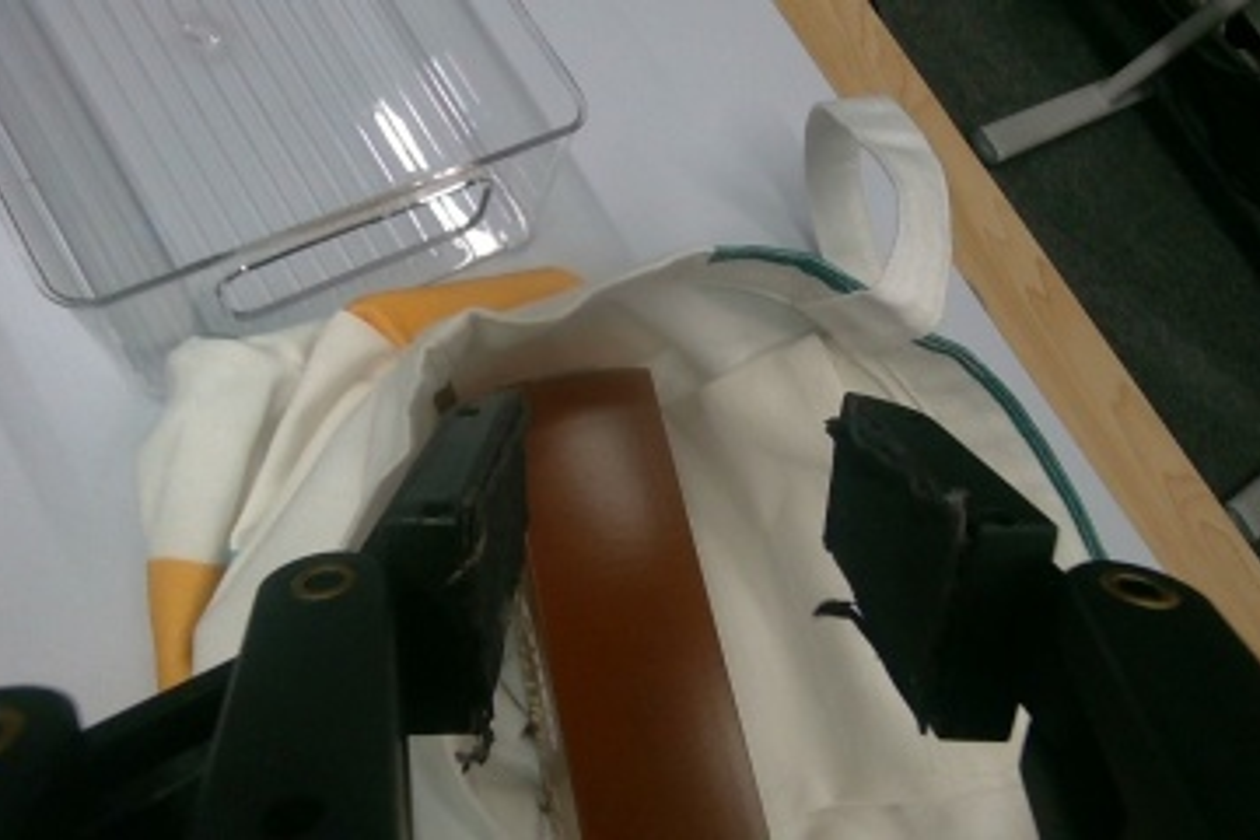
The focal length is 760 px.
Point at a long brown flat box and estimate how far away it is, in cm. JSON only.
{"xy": [635, 614], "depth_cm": 20.4}
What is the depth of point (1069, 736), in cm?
6.5
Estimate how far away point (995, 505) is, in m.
0.07
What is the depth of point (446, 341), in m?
0.15
